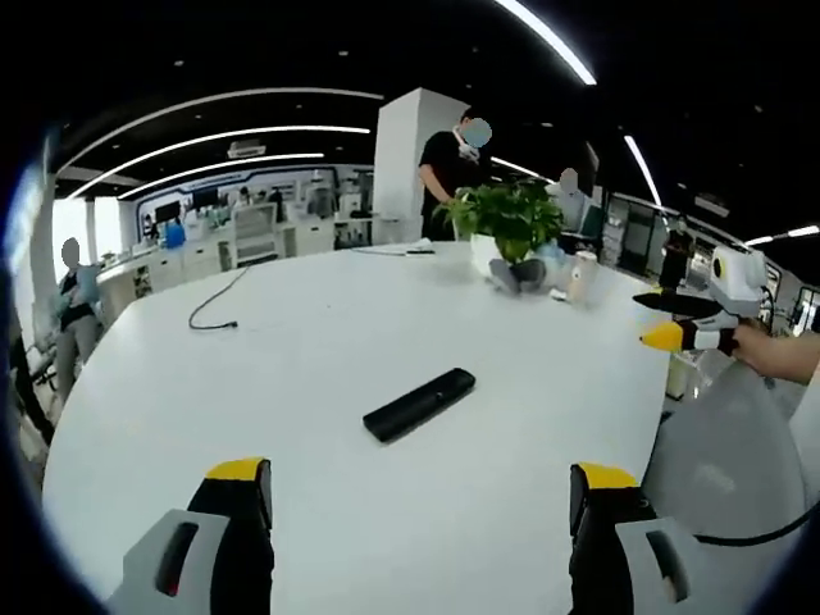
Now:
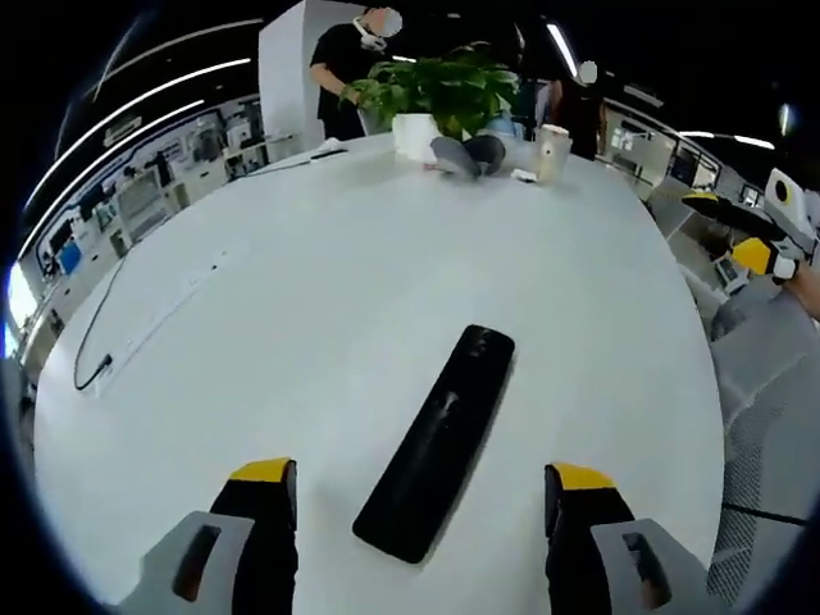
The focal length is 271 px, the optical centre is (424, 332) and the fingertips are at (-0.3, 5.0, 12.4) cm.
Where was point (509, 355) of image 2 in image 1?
[469, 385]
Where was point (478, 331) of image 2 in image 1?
[457, 370]
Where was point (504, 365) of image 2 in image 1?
[463, 388]
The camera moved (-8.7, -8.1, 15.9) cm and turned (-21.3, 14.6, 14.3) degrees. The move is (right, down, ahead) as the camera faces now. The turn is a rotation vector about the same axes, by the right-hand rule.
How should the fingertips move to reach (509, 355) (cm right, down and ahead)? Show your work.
Same point in image 1: (469, 385)
Lens distortion: small
Without the rotation = (469, 385) rotated by (21.3, -14.6, -14.3) degrees = (398, 280)
Shift in x = 398 - 509 = -111 px
Pixels from centre = 398 - 424 = -26 px
Depth = (focal length × move right - pixels from centre × move ahead) / shift = (271 × (-8.7) - (-26) × 15.9) / (-111) = (-2357.7 - (-413.4)) / (-111) = -1944.3 / (-111) = 17.5 cm
Right of the camera ≈ 5.7 cm
Down from the camera ≈ 1.5 cm
Offset = (right, down, depth) - fingertips = (5.7, 1.5, 17.5) - (-0.3, 5.0, 12.4) = (6.0, -3.5, 5.1) cm
Between the fingers? no
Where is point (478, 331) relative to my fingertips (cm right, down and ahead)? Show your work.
Same point in image 1: (457, 370)
Lens distortion: small
Without the rotation = (457, 370) rotated by (21.3, -14.6, -14.3) degrees = (383, 268)
Shift in x = 383 - 478 = -95 px
Pixels from centre = 383 - 424 = -41 px
Depth = (focal length × move right - pixels from centre × move ahead) / shift = (271 × (-8.7) - (-41) × 15.9) / (-95) = (-2357.7 - (-651.9)) / (-95) = -1705.8 / (-95) = 18.0 cm
Right of the camera = (x - centre x) × depth / focal length = (478 - 424) × 18.0 / 271 = 3.6 cm
Down from the camera = (y - centre y) × depth / focal length = (331 - 332) × 18.0 / 271 = -0.1 cm
Offset = (right, down, depth) - fingertips = (3.6, -0.1, 18.0) - (-0.3, 5.0, 12.4) = (3.9, -5.1, 5.6) cm
Between the fingers? no
